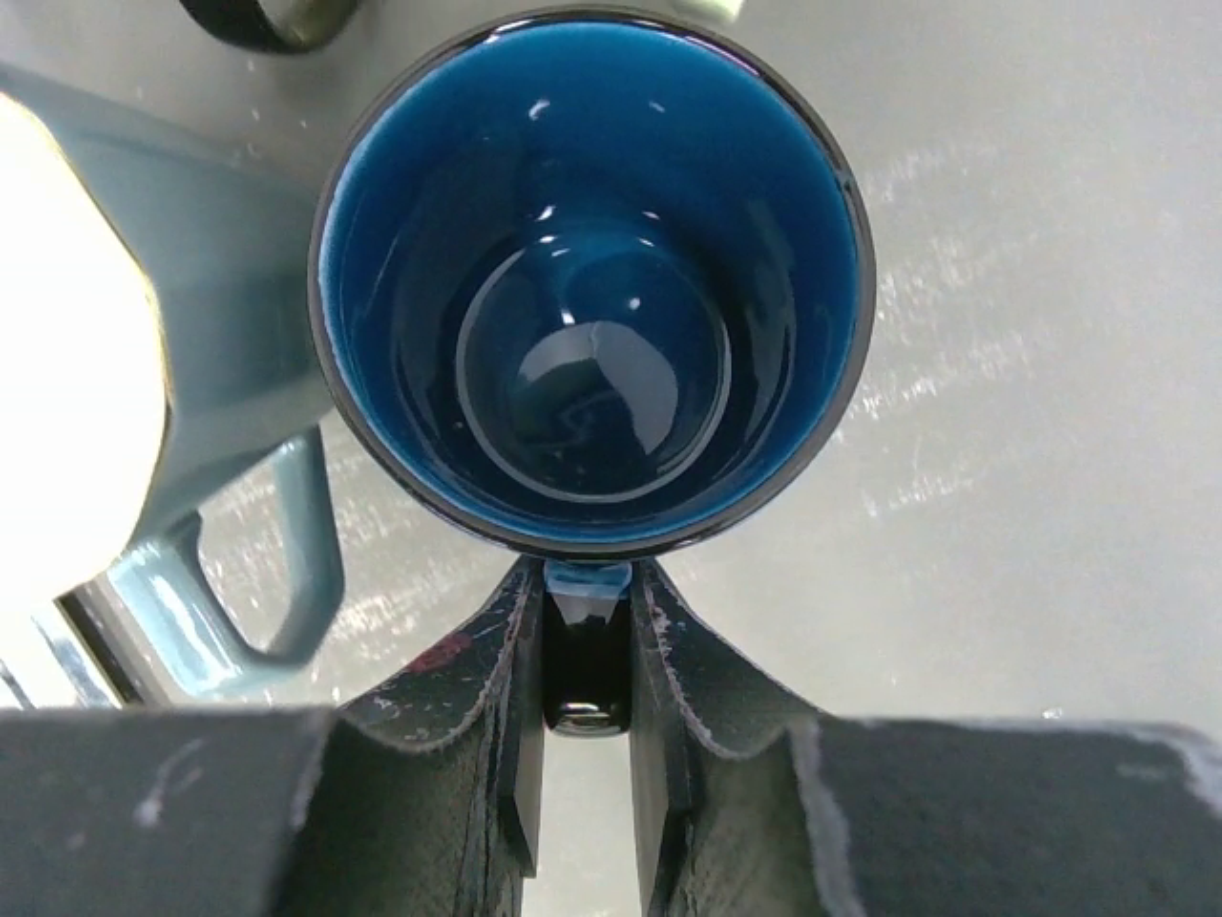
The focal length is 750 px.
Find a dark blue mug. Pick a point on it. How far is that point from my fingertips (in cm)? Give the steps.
Where the fingertips would meet: at (592, 566), depth ≈ 14.9 cm
Dark blue mug: at (592, 258), depth ≈ 15.7 cm
Ahead = object depth − fingertip depth = 15.7 − 14.9 = 0.8 cm
Right of the fingertips ≈ 0.0 cm
Down from the fingertips ≈ -6.3 cm
Total distance = √(ahead² + right² + down²) = √(0.8² + 0.0² + (-6.3)²) = 6.4 cm
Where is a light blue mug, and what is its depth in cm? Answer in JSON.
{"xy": [214, 230], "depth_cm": 12.2}
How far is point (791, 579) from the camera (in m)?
0.226
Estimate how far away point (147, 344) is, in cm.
10.3
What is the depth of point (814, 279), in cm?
12.6
